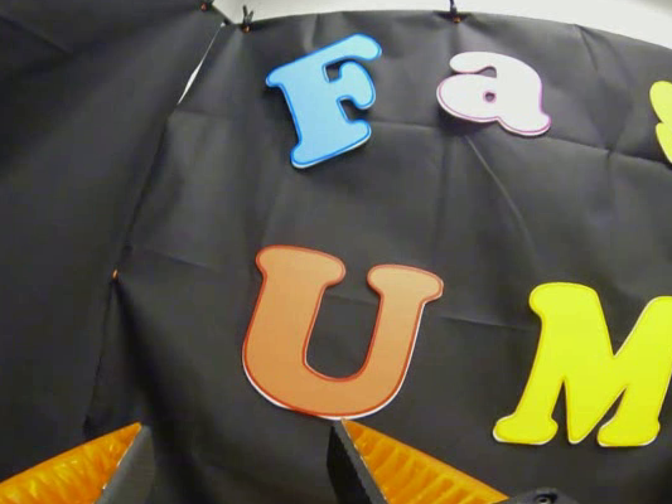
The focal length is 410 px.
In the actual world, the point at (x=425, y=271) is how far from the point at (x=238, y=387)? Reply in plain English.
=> ~0.348 metres
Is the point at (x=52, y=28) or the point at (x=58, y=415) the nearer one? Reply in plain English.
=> It looks like the point at (x=52, y=28) is nearer.
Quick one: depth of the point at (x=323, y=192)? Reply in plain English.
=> The camera is 0.677 metres from the point at (x=323, y=192).
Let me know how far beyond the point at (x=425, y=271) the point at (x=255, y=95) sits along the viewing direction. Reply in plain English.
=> 0.197 metres more distance.
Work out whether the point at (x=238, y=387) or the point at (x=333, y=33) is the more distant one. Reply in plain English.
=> The point at (x=333, y=33) is further away.
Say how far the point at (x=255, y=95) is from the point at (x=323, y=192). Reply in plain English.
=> Roughly 0.321 metres in a straight line.
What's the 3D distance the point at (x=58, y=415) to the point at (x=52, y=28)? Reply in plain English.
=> About 0.849 metres apart.
